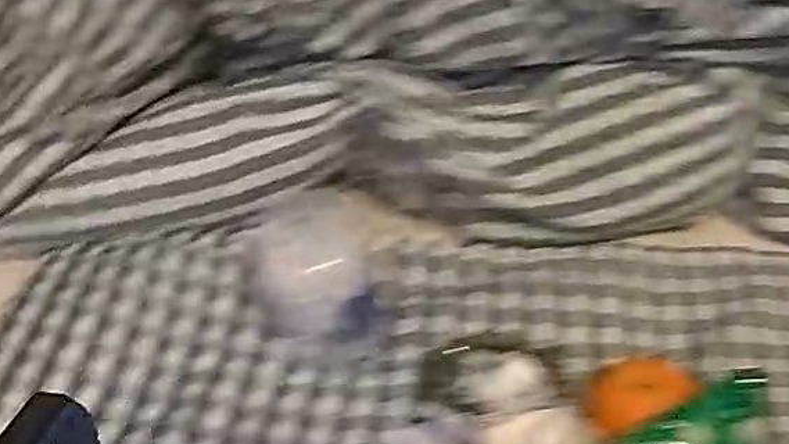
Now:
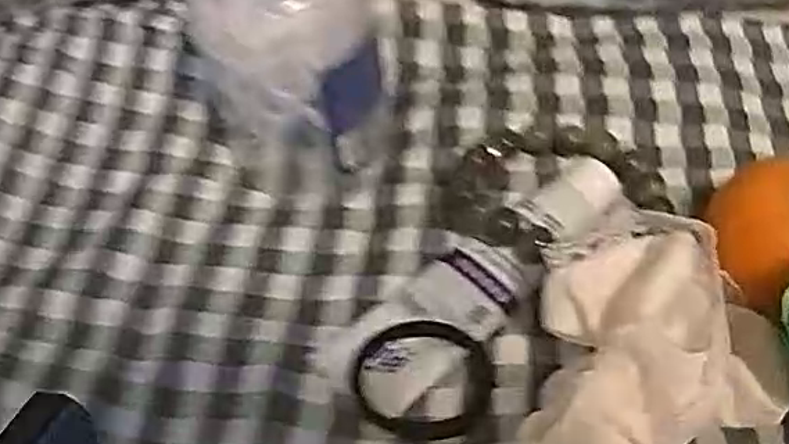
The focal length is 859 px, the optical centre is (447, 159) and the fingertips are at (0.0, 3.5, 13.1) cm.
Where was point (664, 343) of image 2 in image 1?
out of view
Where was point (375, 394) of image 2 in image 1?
out of view
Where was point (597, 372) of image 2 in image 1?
out of view
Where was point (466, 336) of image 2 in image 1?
out of view
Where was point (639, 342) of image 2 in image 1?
out of view
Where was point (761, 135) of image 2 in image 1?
[646, 332]
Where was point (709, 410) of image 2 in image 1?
out of view
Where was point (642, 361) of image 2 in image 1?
out of view
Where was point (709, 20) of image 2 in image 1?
[616, 247]
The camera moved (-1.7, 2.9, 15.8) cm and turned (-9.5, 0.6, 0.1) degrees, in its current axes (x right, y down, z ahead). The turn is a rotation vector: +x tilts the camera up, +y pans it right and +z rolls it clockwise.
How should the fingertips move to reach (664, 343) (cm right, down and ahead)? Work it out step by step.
Match in image 1: out of view, so can't triangulate
Depth by eye ≈ 19.9 cm
Right of the camera ≈ 5.2 cm
Down from the camera ≈ 4.4 cm
Offset = (right, down, depth) - fingertips = (5.2, 4.4, 19.9) - (0.0, 3.5, 13.1) = (5.2, 0.9, 6.8) cm
Would closing now pinch that exact spot? no
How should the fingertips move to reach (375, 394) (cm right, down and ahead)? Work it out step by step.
Match in image 1: out of view, so can't triangulate
Depth by eye ≈ 23.8 cm
Right of the camera ≈ -2.1 cm
Down from the camera ≈ 6.7 cm
Offset = (right, down, depth) - fingertips = (-2.1, 6.7, 23.8) - (0.0, 3.5, 13.1) = (-2.1, 3.2, 10.7) cm
Would closing now pinch that exact spot? no
